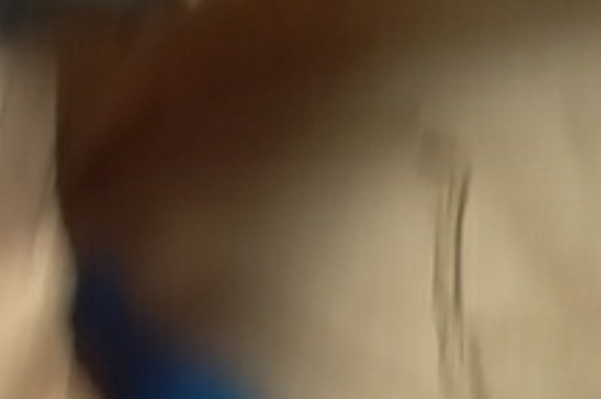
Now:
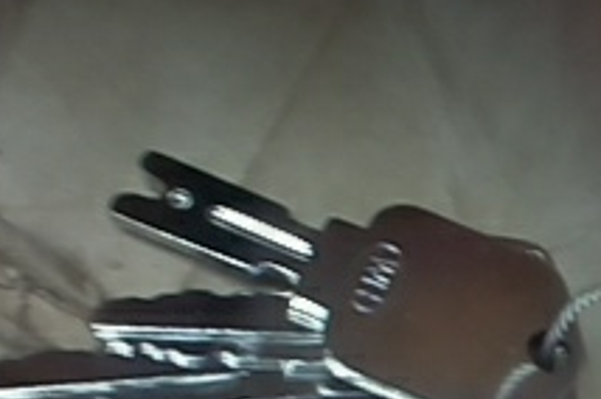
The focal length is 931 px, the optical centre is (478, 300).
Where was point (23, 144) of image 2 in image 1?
out of view
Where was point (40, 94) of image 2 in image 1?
out of view
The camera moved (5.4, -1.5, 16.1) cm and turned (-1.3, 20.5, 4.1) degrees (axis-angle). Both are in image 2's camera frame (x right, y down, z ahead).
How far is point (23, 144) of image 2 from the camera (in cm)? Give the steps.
Match in image 1: out of view, so can't triangulate
Depth ~ 9.4 cm
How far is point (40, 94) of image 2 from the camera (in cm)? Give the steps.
Match in image 1: out of view, so can't triangulate
Depth ~ 9.5 cm
